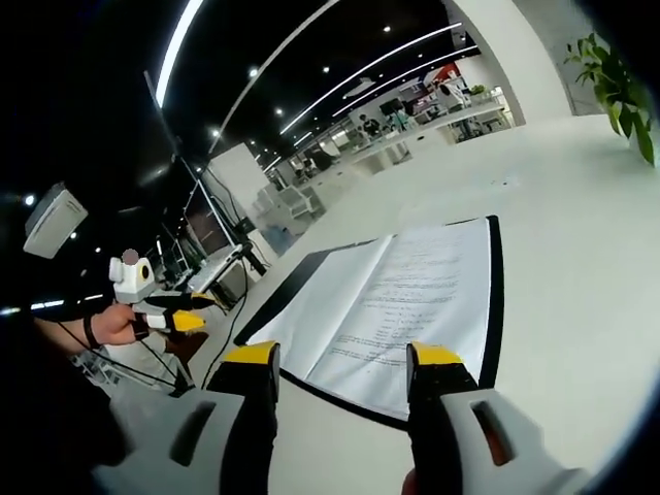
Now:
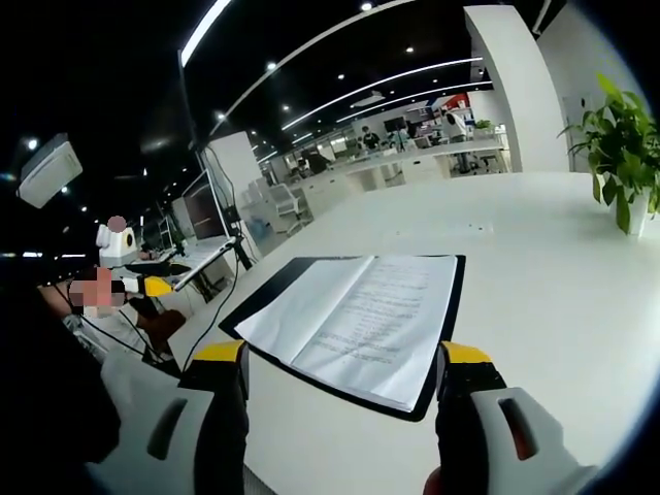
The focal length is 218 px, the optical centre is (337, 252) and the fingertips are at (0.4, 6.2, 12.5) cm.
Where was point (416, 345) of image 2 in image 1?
[462, 337]
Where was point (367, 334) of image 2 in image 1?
[396, 331]
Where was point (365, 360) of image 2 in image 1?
[396, 366]
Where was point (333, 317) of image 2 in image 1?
[352, 315]
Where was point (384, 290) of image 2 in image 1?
[409, 271]
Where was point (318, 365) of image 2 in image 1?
[338, 378]
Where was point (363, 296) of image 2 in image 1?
[385, 283]
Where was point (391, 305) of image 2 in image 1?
[420, 289]
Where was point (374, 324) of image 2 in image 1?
[403, 316]
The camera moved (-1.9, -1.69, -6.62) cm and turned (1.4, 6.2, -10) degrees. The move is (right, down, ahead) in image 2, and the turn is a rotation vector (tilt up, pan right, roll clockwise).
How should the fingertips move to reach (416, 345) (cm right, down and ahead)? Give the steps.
In image 1: (462, 337)
Lens distortion: too large to triangulate
Depth by eye ≈ 24.3 cm
Right of the camera ≈ 9.8 cm
Down from the camera ≈ 11.7 cm
From the fingertips = (right, down, depth) − fingertips = (9.8, 11.7, 24.3) − (0.4, 6.2, 12.5) = (9.4, 5.5, 11.8) cm
Between the fingers? no
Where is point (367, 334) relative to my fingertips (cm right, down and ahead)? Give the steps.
In image 1: (396, 331)
Lens distortion: too large to triangulate
Depth by eye ≈ 29.5 cm
Right of the camera ≈ 4.2 cm
Down from the camera ≈ 11.8 cm
From the fingertips = (right, down, depth) − fingertips = (4.2, 11.8, 29.5) − (0.4, 6.2, 12.5) = (3.8, 5.6, 17.0) cm
Between the fingers? no
